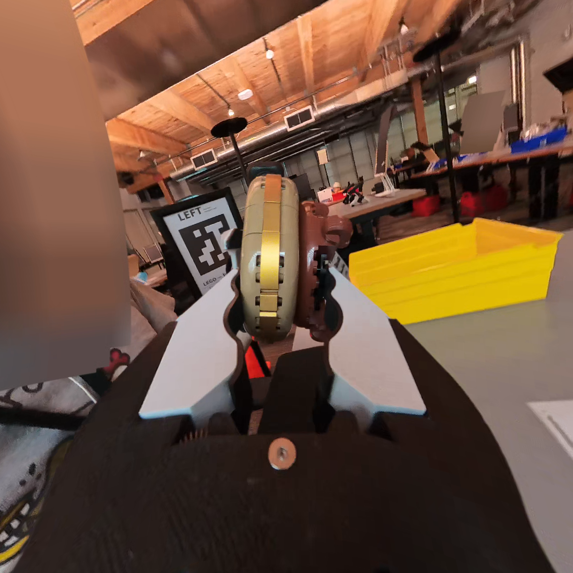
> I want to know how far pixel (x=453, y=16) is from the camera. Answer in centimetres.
471.5 cm
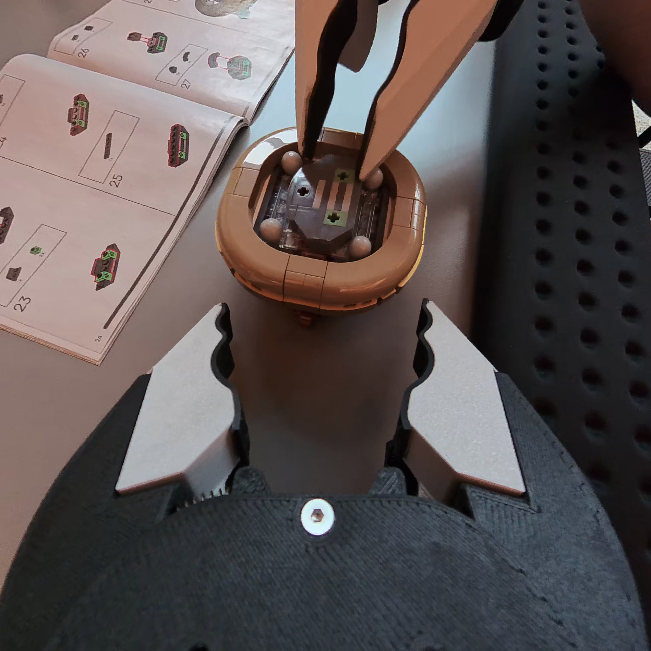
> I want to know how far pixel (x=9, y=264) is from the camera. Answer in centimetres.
16.5 cm
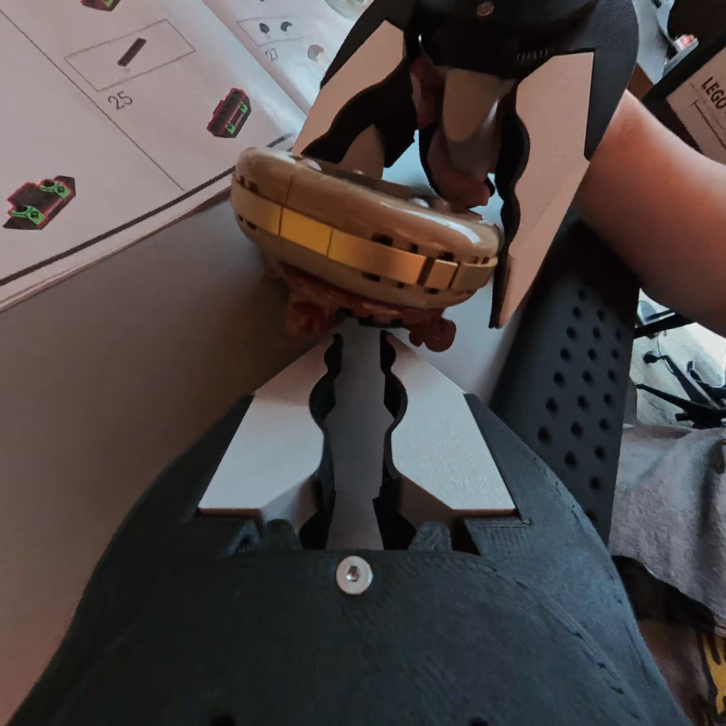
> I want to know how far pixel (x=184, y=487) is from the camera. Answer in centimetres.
6.8 cm
